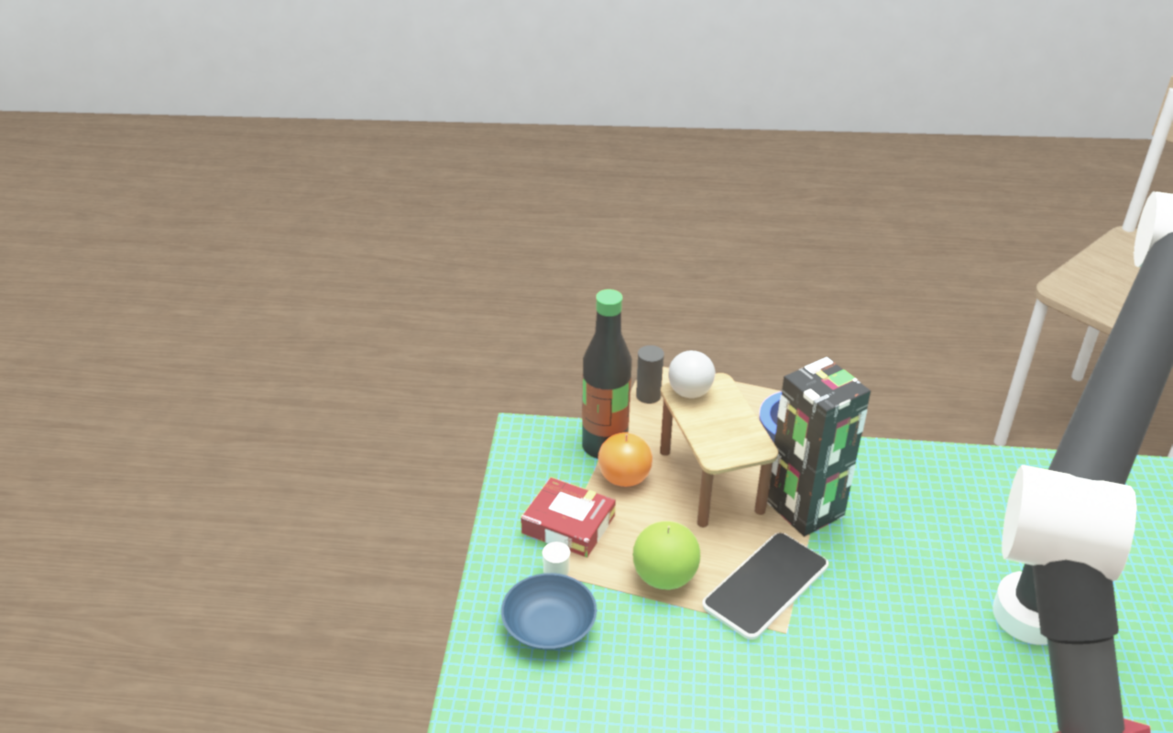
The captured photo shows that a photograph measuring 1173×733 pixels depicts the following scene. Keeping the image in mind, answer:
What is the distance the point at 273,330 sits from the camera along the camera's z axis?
128.37 inches

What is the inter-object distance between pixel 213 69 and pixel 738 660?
3514mm

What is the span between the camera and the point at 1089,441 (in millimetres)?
777

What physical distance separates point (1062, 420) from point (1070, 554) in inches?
96.15

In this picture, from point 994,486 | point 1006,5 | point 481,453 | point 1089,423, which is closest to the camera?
point 1089,423

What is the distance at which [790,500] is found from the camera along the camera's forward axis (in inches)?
55.06

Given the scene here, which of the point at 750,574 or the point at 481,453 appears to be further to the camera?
the point at 481,453

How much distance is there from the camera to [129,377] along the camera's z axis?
3.094 metres

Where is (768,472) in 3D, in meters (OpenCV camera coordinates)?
(0.213, 0.124, 1.386)

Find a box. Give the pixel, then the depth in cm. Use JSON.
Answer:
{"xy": [816, 444], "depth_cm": 131.5}

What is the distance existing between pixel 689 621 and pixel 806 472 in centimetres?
21.6

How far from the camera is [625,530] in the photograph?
1.406 meters

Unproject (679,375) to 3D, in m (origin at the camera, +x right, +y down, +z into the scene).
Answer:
(0.111, 0.010, 1.409)

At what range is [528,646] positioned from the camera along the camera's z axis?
1.273 metres

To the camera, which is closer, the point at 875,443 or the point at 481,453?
the point at 875,443

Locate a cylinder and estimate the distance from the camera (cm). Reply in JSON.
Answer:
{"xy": [650, 374], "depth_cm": 155.8}

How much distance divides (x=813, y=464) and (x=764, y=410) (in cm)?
18.4

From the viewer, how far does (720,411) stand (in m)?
1.422

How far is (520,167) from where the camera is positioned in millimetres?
3996
